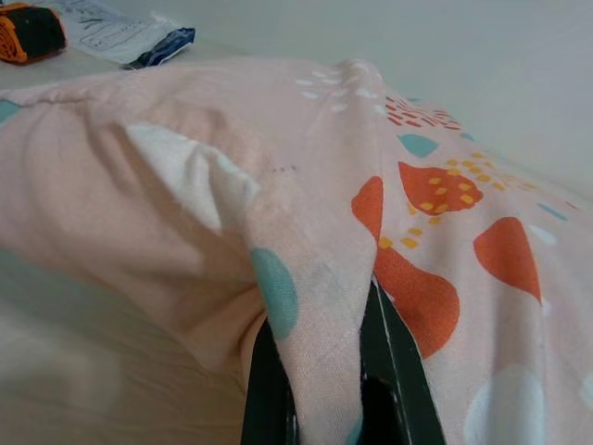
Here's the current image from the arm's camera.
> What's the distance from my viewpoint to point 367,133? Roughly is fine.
0.14 m
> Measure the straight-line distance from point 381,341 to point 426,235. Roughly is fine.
0.07 m
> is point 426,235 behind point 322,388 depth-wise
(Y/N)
Y
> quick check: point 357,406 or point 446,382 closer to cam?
point 357,406
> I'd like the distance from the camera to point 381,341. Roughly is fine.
0.07 m
